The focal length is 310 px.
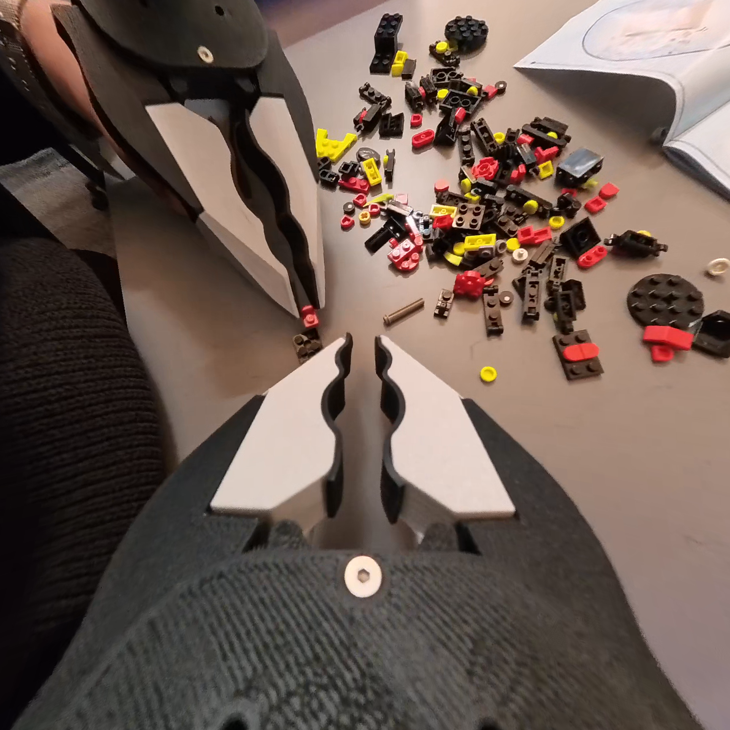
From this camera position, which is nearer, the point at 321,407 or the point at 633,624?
the point at 633,624

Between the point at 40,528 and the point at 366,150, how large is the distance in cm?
26.6

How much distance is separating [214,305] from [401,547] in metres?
0.18

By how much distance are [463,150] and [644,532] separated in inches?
9.09

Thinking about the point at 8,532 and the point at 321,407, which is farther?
the point at 8,532

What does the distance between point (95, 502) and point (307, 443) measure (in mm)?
126

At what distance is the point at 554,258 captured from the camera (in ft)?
0.55

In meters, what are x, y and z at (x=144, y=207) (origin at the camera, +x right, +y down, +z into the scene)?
(-0.171, -0.123, 0.238)

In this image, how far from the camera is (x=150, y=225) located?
0.23 metres

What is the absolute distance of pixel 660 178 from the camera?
0.18 meters

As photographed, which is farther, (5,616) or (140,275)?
(140,275)

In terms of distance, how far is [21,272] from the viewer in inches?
6.88

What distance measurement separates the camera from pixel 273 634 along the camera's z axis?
0.143 feet

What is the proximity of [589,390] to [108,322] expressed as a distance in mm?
267

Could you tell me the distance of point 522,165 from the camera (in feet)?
0.61

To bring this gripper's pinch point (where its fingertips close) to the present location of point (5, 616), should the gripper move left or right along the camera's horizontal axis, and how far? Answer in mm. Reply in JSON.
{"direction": "left", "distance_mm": 130}

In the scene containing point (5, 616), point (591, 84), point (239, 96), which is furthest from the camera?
point (591, 84)

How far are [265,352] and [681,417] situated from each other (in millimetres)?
216

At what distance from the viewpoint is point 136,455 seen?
5.97 inches

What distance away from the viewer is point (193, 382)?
190mm

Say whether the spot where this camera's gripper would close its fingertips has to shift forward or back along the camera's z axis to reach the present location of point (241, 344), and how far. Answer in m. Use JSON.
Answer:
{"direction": "forward", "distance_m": 0.039}

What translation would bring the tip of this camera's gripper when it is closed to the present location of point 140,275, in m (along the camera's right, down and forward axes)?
(-0.161, -0.050, 0.067)

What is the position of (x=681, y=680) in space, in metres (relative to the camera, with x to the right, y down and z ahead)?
(0.123, 0.123, 0.119)

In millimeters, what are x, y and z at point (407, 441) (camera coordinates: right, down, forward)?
(11, 20, 79)

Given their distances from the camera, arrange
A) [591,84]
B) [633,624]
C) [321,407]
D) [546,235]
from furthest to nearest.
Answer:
[591,84] → [546,235] → [321,407] → [633,624]

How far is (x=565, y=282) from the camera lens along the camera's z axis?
0.545ft

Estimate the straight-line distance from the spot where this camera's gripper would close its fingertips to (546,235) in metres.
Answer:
0.12
